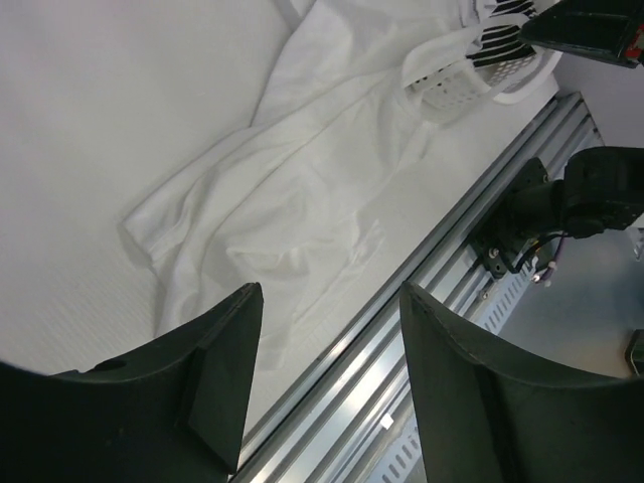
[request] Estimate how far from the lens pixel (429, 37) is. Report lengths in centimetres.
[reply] 38.1 centimetres
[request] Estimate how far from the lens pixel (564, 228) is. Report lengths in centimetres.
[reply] 44.7 centimetres
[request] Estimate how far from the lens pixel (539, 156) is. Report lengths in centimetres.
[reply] 57.5 centimetres
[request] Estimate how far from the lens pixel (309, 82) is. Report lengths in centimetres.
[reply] 37.2 centimetres
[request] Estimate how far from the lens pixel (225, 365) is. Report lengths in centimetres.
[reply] 9.9 centimetres
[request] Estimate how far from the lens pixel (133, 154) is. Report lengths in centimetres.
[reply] 28.5 centimetres
